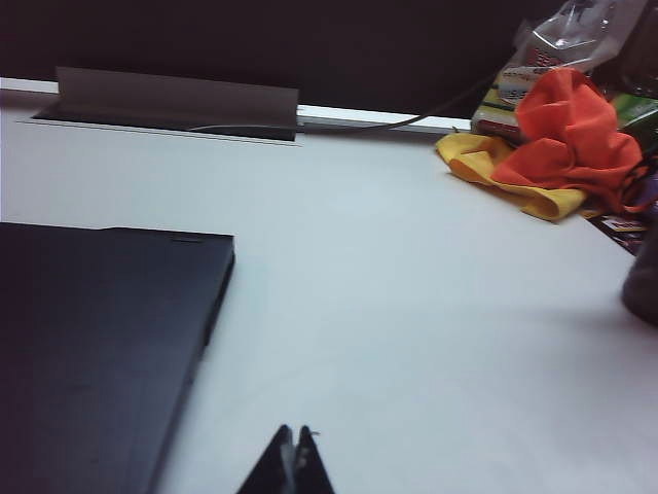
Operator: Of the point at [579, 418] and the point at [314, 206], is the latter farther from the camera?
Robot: yes
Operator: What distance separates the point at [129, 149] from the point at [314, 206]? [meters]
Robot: 0.265
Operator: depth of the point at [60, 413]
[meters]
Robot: 0.232
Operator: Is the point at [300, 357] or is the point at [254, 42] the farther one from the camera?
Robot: point at [254, 42]
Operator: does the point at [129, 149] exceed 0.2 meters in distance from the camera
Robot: yes
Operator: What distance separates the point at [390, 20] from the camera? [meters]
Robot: 0.718
